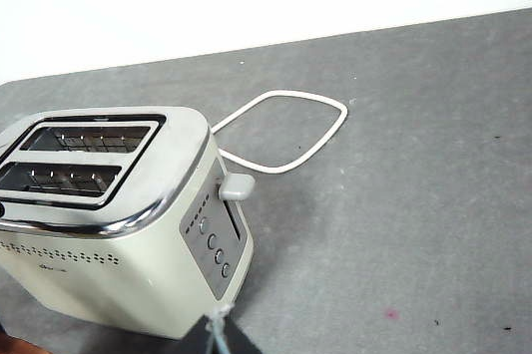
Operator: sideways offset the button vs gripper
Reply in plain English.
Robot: Measured left/right from the fingertips, the button sits 0.7cm left.
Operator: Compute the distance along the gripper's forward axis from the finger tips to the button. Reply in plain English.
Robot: The forward distance from the fingertips along the tool axis to the button is 24.4cm.
